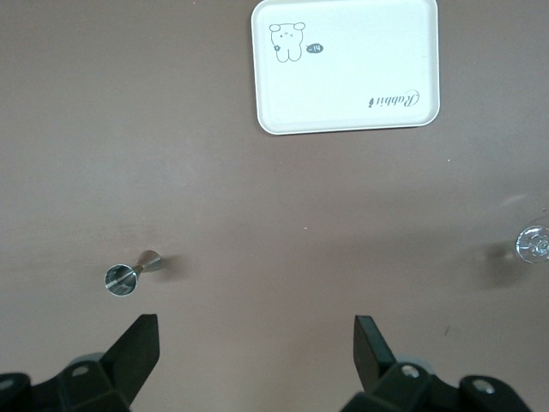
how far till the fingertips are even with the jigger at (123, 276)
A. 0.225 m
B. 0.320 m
B. 0.320 m
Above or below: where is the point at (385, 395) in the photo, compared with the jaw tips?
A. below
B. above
A. below
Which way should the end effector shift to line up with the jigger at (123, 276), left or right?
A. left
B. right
A. left
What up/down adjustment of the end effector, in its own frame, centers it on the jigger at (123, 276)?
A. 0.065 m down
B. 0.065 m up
A. 0.065 m down
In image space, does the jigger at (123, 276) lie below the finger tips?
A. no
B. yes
A. no
